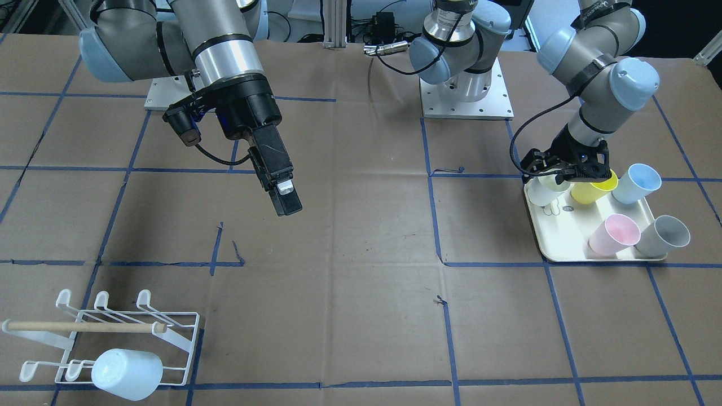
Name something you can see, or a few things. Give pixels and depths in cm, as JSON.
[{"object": "aluminium frame post", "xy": [334, 11], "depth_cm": 109.0}, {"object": "grey plastic cup", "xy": [665, 232], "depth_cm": 88.1}]
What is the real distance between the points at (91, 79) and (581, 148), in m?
1.240
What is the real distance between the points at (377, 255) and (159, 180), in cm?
55.1
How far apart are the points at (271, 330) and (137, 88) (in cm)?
78.6
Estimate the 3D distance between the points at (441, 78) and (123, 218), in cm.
79.5
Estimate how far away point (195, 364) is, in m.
0.740
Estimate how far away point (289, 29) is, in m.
2.281
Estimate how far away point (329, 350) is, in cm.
76.5
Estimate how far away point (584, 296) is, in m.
0.848
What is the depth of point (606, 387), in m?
0.760
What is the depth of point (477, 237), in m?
0.903
